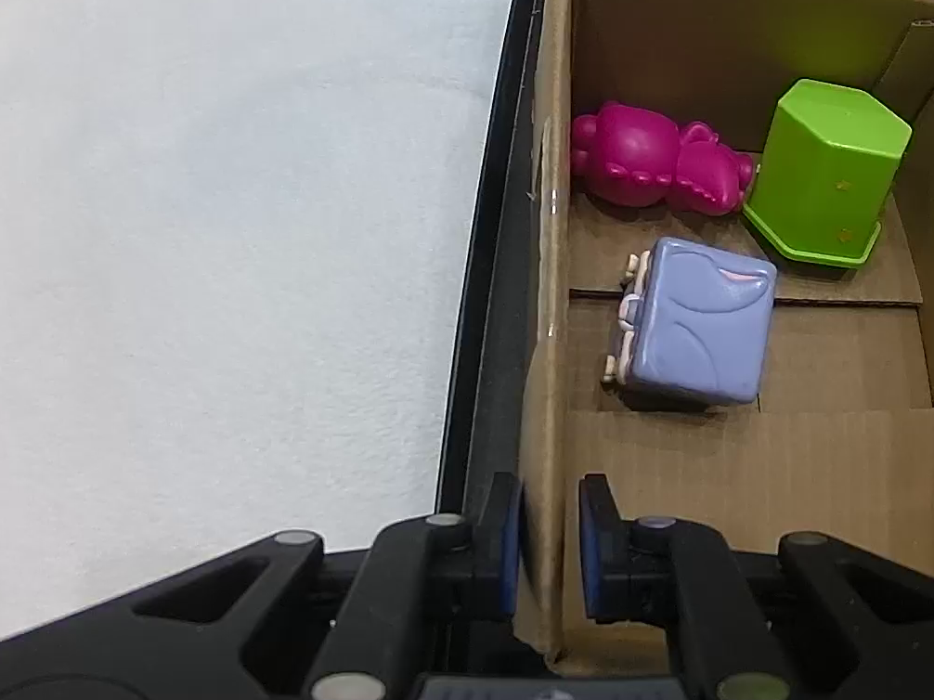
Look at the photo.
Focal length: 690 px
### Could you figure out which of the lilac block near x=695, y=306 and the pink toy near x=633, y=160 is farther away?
The pink toy.

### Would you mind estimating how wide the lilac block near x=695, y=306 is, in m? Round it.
0.04 m.

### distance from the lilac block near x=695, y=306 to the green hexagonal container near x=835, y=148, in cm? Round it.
7 cm.

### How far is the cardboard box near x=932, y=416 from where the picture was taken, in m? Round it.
0.22 m.

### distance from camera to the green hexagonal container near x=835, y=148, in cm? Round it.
21 cm.

